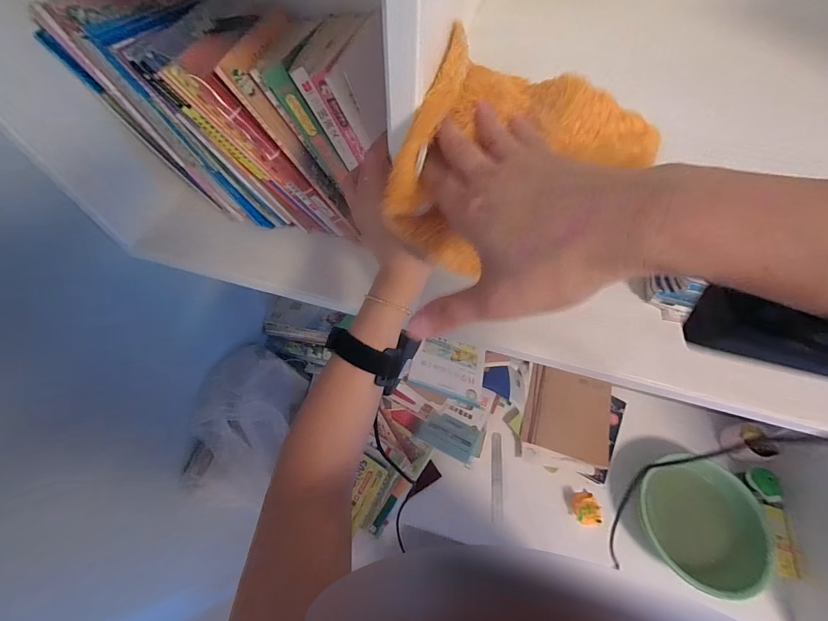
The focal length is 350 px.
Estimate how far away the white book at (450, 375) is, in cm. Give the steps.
Edge pixels: (406, 370), (481, 395)
Real span ≈ 19.2 cm
Span in the image = √((481 - 406)² + (395 - 370)²) = 79 px
Depth = focal length · real span / span in the image = 350 · 19.2 / 79 = 85.1 cm
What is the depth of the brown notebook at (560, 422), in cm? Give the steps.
Edge pixels: (524, 408), (609, 429)
Real span ≈ 24.5 cm
Span in the image = √((609 - 524)² + (429 - 408)²) = 88 px
Depth = focal length · real span / span in the image = 350 · 24.5 / 88 = 97.4 cm
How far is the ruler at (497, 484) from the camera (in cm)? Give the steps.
Edge pixels: (497, 432), (497, 525)
Real span ≈ 25.2 cm
Span in the image = 525 - 432 = 93 px
Depth = focal length · real span / span in the image = 350 · 25.2 / 93 = 94.8 cm
